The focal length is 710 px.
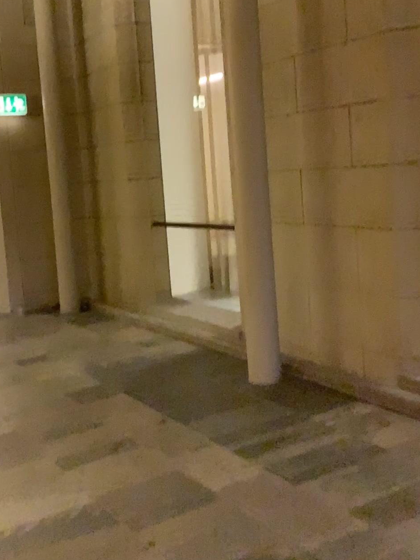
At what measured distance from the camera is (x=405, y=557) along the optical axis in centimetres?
272

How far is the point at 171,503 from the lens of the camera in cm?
321

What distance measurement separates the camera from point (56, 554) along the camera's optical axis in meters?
2.83

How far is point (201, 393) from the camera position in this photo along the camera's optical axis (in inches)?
184

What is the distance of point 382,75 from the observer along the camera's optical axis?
4.21 m

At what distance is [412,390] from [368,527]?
1509 mm

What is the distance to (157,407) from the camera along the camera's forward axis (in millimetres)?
4472

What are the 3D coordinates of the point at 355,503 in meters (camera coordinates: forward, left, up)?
(3.13, -0.61, -0.93)

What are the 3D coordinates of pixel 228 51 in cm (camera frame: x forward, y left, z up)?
(442, -12, 144)

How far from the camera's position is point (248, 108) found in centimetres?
452

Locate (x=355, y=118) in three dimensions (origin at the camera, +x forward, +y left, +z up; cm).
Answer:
(444, -90, 100)

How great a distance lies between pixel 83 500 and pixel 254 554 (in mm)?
892

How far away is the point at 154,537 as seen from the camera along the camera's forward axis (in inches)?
115

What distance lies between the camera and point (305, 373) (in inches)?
201
